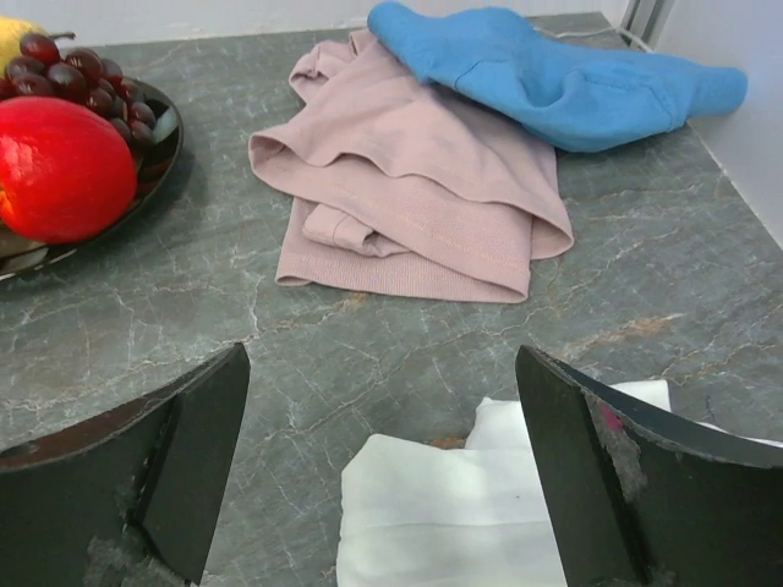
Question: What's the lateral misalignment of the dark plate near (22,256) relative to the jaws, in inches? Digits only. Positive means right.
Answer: -8.4

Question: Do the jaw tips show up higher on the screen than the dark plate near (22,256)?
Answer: no

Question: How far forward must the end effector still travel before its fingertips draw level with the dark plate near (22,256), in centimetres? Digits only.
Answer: 11.8

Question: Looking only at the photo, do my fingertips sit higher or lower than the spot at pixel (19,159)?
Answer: lower

